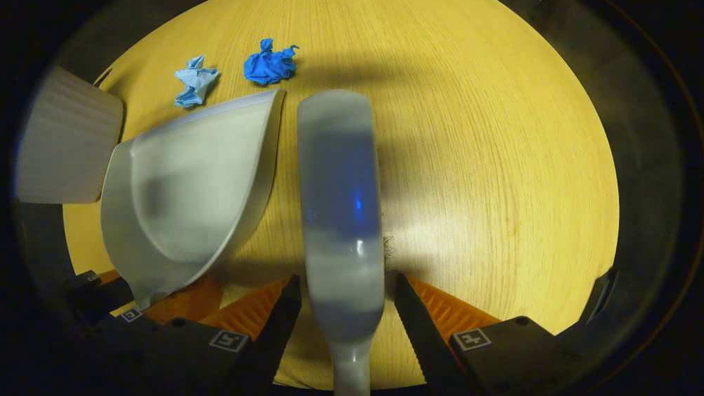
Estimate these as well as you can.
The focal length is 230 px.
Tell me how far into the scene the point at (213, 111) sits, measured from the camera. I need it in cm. Along the camera's viewing axis, the point at (213, 111) is 14.7 centimeters out.
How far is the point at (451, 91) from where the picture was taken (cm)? In this image, the depth of the point at (451, 91) is roughly 14.5 centimeters.
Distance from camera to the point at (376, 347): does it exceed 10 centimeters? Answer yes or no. yes
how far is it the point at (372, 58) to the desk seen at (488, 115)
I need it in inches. The real-world distance between the point at (372, 58) and the desk seen at (488, 115) is approximately 4.2 inches.
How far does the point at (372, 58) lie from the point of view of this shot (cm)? In this image, the depth of the point at (372, 58) is roughly 14.9 centimeters.
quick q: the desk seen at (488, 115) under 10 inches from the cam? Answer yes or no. yes
